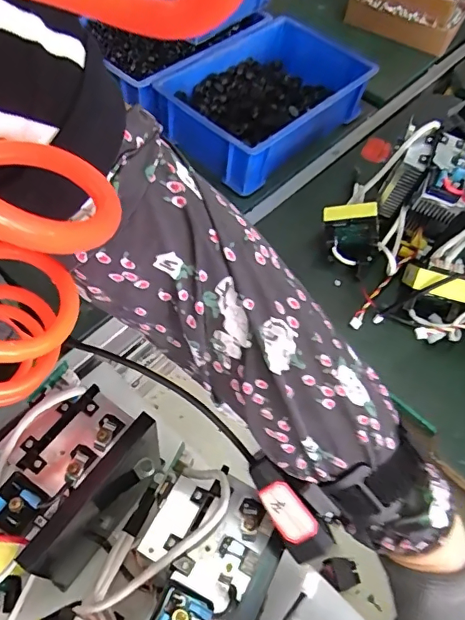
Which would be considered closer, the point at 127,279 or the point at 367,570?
the point at 127,279

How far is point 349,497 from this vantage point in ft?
0.91

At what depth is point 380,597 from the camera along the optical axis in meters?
0.53

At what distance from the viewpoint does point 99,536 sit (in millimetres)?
450

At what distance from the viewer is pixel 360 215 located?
2.002 feet

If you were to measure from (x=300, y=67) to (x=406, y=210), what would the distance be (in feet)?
1.29

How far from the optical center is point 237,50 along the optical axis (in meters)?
0.83

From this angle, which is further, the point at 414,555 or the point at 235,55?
the point at 235,55

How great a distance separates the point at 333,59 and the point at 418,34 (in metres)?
0.35

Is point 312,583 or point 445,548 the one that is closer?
point 445,548

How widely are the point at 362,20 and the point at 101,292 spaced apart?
1114 millimetres

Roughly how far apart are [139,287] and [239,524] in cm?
22.0

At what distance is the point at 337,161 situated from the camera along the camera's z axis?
2.533 ft

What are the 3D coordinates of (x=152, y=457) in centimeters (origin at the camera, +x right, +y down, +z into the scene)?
(-8.0, 14.6, 47.3)

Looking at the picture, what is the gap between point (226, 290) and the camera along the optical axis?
0.23m

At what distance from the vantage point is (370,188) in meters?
0.66

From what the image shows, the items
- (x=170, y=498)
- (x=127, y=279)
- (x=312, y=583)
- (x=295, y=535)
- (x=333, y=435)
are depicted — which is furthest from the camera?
(x=170, y=498)

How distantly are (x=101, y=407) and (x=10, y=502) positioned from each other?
0.10 m

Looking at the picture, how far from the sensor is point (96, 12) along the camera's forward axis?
11.8cm

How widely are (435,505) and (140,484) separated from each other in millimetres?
279

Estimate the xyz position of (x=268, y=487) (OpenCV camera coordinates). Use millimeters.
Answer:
(22, 111, 306)

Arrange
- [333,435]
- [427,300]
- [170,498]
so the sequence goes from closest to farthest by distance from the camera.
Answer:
[333,435] → [170,498] → [427,300]

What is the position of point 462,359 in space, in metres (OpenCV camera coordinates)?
(0.268, 0.058, 0.585)
